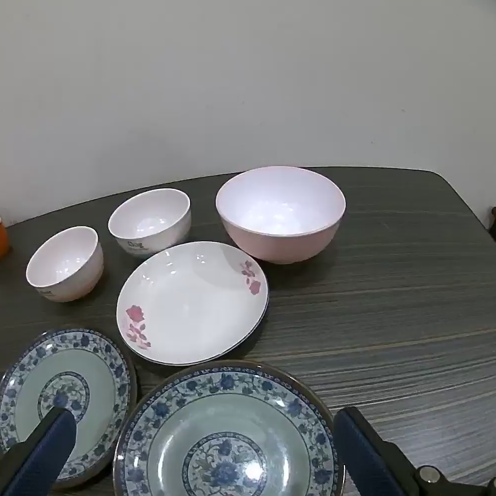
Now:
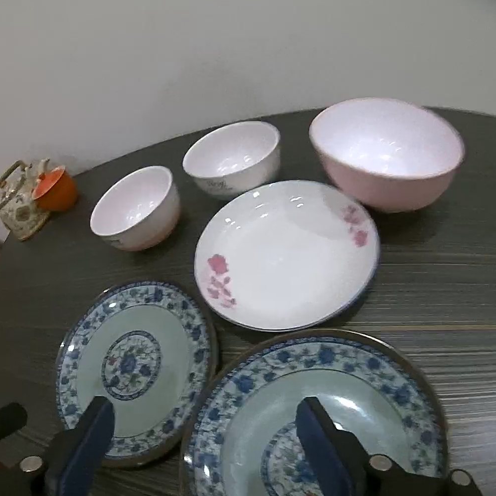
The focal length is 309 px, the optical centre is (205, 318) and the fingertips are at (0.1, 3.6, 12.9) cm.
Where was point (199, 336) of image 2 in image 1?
[121, 374]
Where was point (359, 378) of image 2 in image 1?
[256, 398]
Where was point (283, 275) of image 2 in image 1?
[189, 321]
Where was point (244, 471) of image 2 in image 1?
[167, 481]
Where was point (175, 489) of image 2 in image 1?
out of view
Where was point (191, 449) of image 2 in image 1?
[121, 466]
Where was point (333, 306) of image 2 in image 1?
[230, 343]
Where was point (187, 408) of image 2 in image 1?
[114, 433]
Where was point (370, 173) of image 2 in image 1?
[260, 233]
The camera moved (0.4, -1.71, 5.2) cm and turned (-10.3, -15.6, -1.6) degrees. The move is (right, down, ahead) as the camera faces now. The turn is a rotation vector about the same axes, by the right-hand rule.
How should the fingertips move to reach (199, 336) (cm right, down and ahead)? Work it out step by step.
Same point in image 1: (121, 374)
Lens distortion: too large to triangulate
Depth ≈ 26.5 cm
Right of the camera = (x − centre x) × depth ÷ focal length = (199 − 205) × 26.5 ÷ 309 = -0.5 cm
Down from the camera = (y − centre y) × depth ÷ focal length = (336 − 318) × 26.5 ÷ 309 = 1.5 cm
From the fingertips = (right, down, depth) − fingertips = (-0.5, 1.5, 26.5) − (0.1, 3.6, 12.9) = (-0.6, -2.1, 13.6) cm
Between the fingers? no
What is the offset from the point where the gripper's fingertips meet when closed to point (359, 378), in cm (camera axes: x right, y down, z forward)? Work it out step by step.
Same point in image 1: (256, 398)
Lens distortion: too large to triangulate
Depth ≈ 19.6 cm
Right of the camera ≈ 10.9 cm
Down from the camera ≈ 4.2 cm
From the fingertips = (right, down, depth) − fingertips = (10.9, 4.2, 19.6) − (0.1, 3.6, 12.9) = (10.8, 0.6, 6.7) cm
Between the fingers? no
